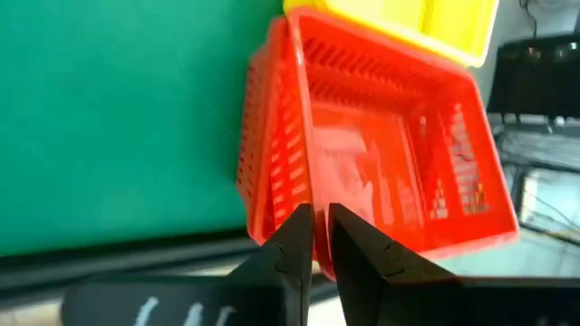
1. To fix the centring error on the yellow basket @ (446, 25), should the camera be rotated left or right?
Right.
2. Pulling the yellow basket @ (446, 25) toward the side edge of the photo it's farthest from: left or right?
Left.
